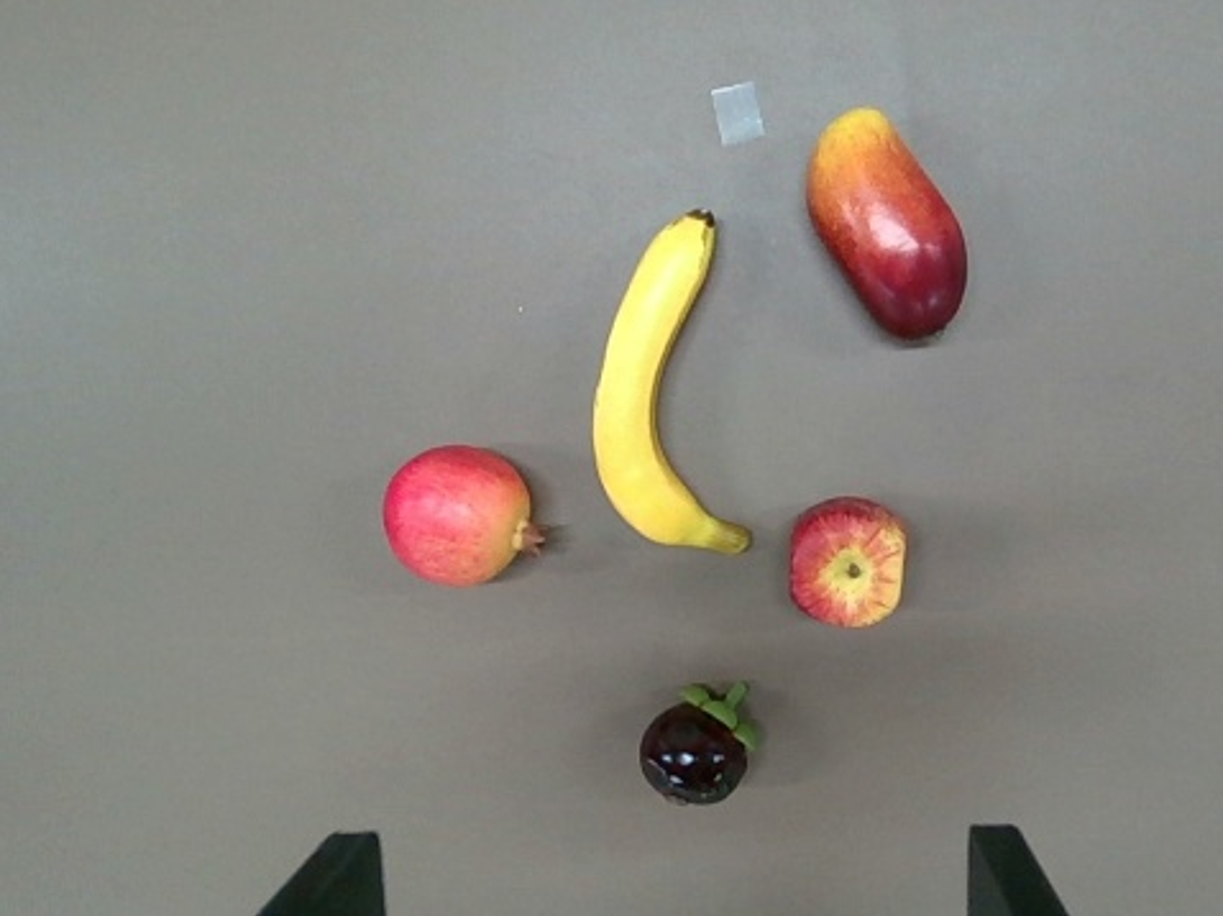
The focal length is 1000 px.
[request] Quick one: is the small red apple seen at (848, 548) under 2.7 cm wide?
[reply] Nope
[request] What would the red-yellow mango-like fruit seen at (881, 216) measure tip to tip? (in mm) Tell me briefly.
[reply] Physically, the red-yellow mango-like fruit seen at (881, 216) is about 116 mm in length.
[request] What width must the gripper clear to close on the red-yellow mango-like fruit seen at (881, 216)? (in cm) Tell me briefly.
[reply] The real-world width of the red-yellow mango-like fruit seen at (881, 216) is close to 6.0 cm.
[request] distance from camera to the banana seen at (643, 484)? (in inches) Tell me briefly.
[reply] The distance between the lens and the banana seen at (643, 484) is 21.2 in.
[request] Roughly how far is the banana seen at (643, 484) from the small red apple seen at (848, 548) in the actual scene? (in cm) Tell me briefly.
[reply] The banana seen at (643, 484) and the small red apple seen at (848, 548) are 11.7 cm apart.
